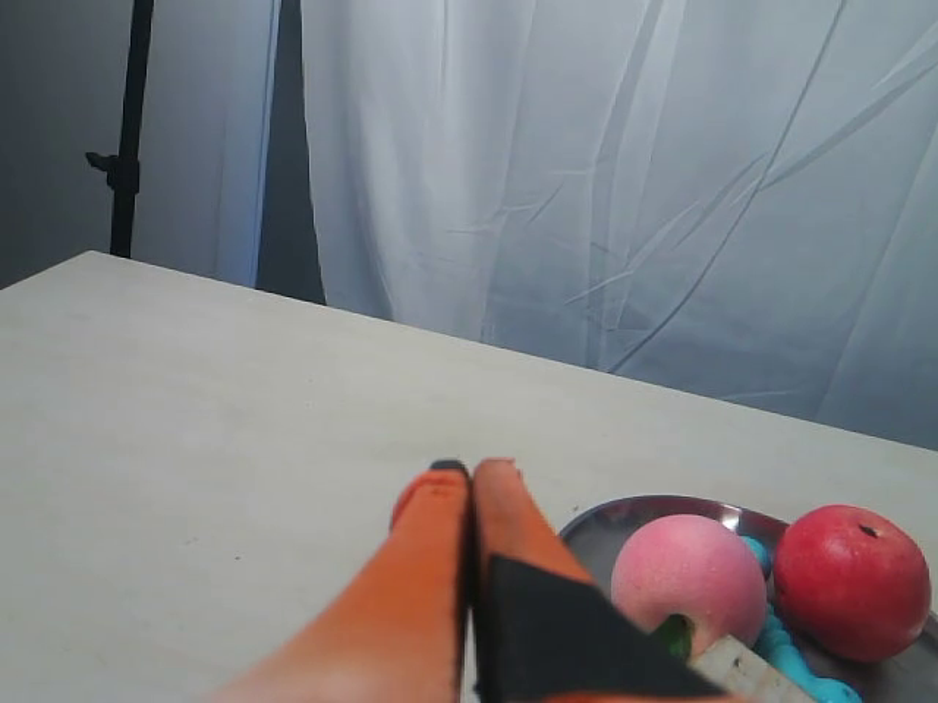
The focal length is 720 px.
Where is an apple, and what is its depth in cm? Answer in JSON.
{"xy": [852, 574], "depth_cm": 38.9}
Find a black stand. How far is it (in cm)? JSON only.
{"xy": [122, 167], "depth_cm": 78.9}
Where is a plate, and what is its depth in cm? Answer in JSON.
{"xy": [597, 533], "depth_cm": 45.7}
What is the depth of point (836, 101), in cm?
71.6
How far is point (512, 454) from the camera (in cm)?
54.0
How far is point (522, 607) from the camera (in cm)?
7.5
